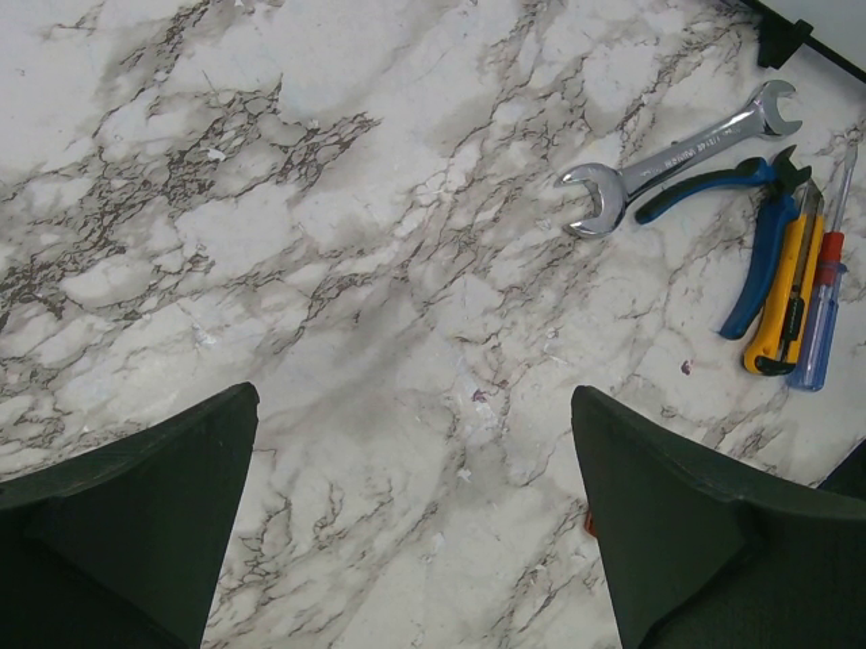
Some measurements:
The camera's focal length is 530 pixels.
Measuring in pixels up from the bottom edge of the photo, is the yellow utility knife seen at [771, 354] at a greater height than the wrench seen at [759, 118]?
No.
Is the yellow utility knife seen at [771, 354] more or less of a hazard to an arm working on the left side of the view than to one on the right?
Less.
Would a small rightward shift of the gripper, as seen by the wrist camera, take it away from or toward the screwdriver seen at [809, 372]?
Toward.
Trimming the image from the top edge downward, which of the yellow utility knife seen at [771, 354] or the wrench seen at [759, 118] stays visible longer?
The yellow utility knife.
